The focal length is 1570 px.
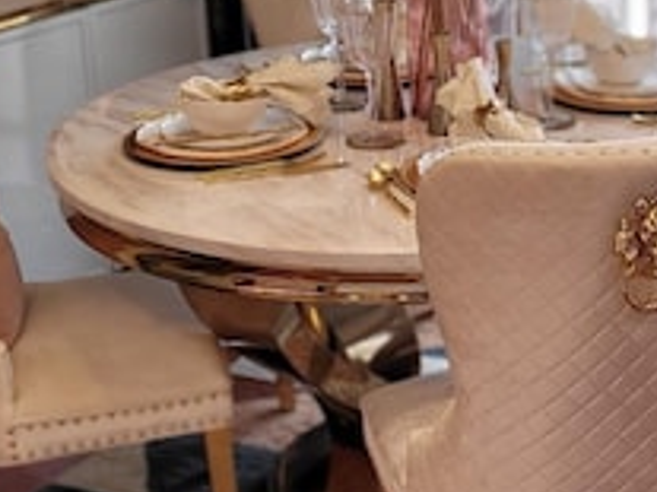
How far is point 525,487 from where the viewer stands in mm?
1811

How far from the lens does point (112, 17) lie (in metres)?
3.64

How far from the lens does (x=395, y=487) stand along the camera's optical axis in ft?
6.80

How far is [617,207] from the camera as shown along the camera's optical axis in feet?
5.23

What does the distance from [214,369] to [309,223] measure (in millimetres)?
393

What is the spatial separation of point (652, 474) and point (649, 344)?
19cm

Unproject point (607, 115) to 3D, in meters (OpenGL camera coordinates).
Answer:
(0.46, 0.22, -2.56)

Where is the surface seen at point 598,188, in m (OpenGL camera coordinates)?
(0.27, 0.06, -1.58)

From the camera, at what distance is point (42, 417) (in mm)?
2328

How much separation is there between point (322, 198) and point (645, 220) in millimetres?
697

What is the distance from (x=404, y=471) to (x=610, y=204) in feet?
1.93

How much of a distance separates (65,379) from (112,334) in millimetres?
131

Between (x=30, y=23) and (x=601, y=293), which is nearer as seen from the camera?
(x=601, y=293)

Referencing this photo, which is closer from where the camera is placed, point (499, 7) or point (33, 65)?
point (499, 7)

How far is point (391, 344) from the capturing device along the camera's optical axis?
283 centimetres

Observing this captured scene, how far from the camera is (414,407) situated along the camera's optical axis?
7.14 ft

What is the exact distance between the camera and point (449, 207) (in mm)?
1614

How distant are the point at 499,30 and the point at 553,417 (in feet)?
3.68

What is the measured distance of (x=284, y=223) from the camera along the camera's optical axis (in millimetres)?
2120

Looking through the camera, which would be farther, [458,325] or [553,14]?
[553,14]

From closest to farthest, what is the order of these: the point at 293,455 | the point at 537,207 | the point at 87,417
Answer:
the point at 537,207 → the point at 87,417 → the point at 293,455

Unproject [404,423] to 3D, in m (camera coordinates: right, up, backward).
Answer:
(0.10, -0.24, -2.14)

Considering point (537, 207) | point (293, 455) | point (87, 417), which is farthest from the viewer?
point (293, 455)
